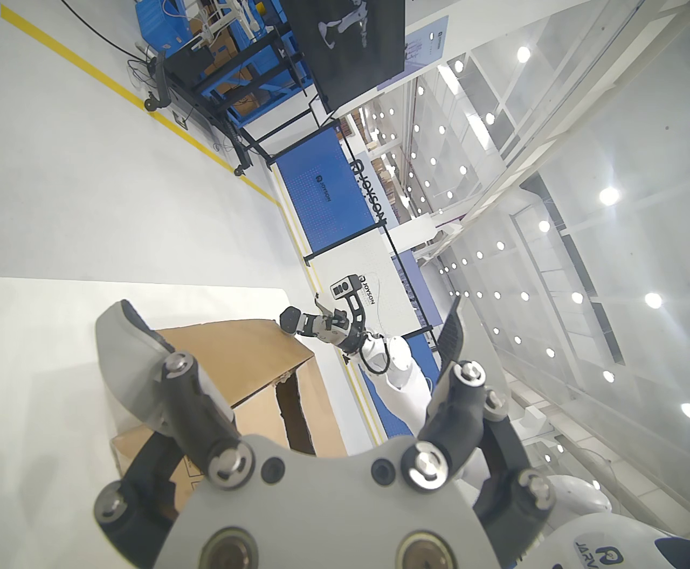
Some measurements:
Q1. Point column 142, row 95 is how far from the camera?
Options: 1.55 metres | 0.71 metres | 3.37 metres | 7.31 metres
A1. 1.55 metres

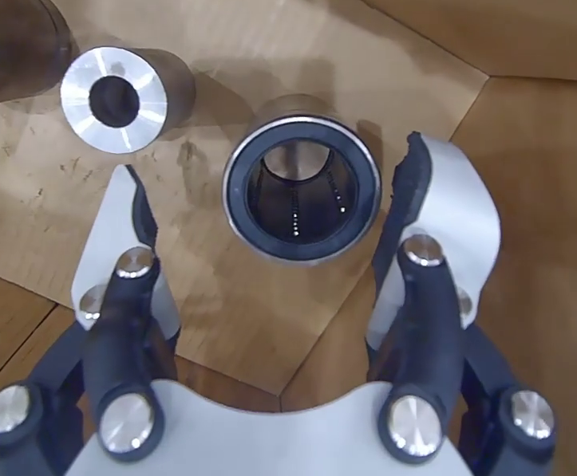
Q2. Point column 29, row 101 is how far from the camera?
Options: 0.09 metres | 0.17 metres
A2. 0.17 metres

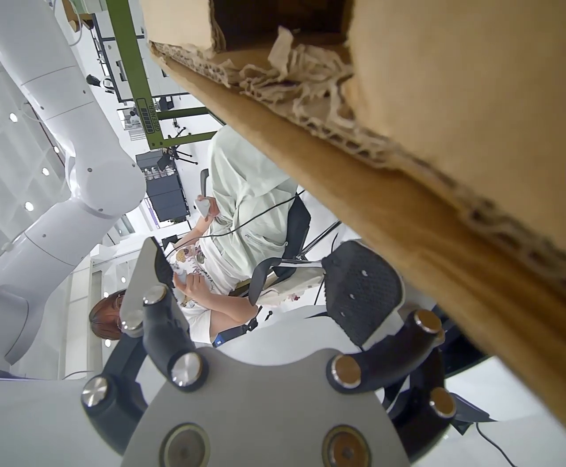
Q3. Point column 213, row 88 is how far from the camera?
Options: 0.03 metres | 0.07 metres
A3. 0.07 metres

